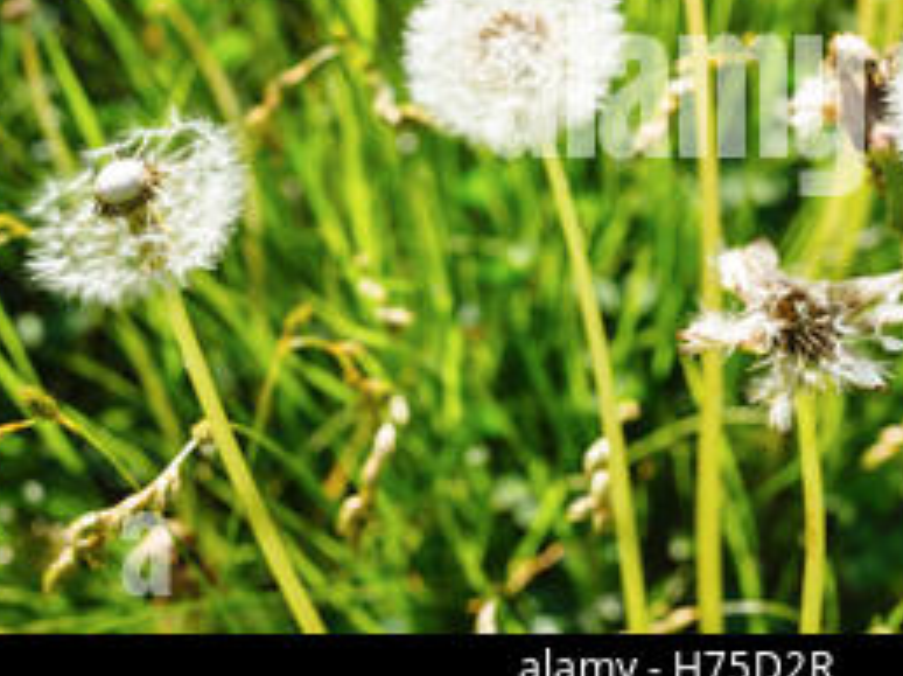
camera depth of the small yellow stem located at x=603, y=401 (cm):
38
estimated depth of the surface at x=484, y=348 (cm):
52
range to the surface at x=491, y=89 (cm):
39
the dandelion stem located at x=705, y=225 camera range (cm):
39
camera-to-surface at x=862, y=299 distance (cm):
35
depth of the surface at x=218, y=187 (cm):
36
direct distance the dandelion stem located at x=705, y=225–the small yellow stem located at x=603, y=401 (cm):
4
